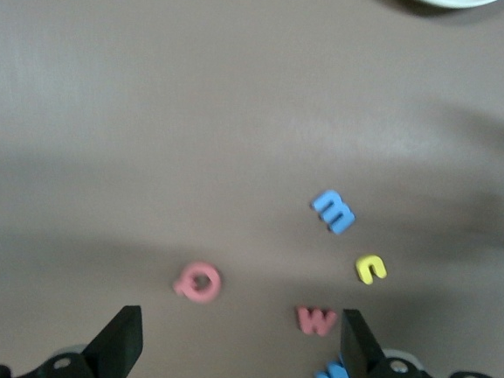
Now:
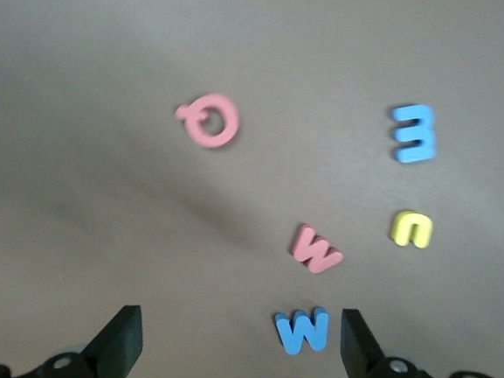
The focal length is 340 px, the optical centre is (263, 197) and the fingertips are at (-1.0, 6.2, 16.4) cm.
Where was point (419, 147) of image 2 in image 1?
[343, 216]
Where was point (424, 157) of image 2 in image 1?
[350, 221]
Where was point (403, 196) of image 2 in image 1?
[352, 251]
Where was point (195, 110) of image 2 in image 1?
[186, 281]
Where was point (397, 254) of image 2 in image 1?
[371, 289]
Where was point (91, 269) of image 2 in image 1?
out of view
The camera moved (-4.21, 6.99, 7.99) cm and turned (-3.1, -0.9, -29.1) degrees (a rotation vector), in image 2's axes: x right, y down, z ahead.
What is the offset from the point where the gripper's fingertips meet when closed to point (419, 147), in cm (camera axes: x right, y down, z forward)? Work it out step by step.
Same point in image 1: (343, 216)
Lens distortion: small
Corrected for the turn = (343, 216) rotated by (3.1, 0.9, 29.1) degrees = (333, 236)
Parallax in y = 236 - 147 = 89 px
Pixels from centre = 236 - 197 = 39 px
Depth = (focal length × move down - pixels from centre × move ahead) / parallax = (340 × 6.99 - 39 × 7.99) / 89 = (2376.6 - 311.61) / 89 = 2064.99 / 89 = 23.2 cm
Right of the camera = (x - centre x) × depth / focal length = (419 - 263) × 23.2 / 340 = 10.6 cm
Down from the camera = (y - centre y) × depth / focal length = (147 - 197) × 23.2 / 340 = -3.4 cm
Offset = (right, down, depth) - fingertips = (10.6, -3.4, 23.2) - (-1.0, 6.2, 16.4) = (11.6, -9.6, 6.8) cm
If I closed now, would that point be between the fingertips? no
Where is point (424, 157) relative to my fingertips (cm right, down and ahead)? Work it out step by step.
Same point in image 1: (350, 221)
Lens distortion: small
Corrected for the turn = (350, 221) rotated by (3.1, 0.9, 29.1) degrees = (337, 244)
Parallax in x = 337 - 424 = -87 px
Pixels from centre = 337 - 263 = 74 px
Depth = (focal length × move right - pixels from centre × move ahead) / parallax = (340 × (-4.21) - 74 × 7.99) / (-87) = (-1431.4 - 591.26) / (-87) = -2022.66 / (-87) = 23.2 cm
Right of the camera = (x - centre x) × depth / focal length = (424 - 263) × 23.2 / 340 = 11.0 cm
Down from the camera = (y - centre y) × depth / focal length = (157 - 197) × 23.2 / 340 = -2.7 cm
Offset = (right, down, depth) - fingertips = (11.0, -2.7, 23.2) - (-1.0, 6.2, 16.4) = (12.0, -8.9, 6.8) cm
If I closed now, would that point be between the fingertips? no
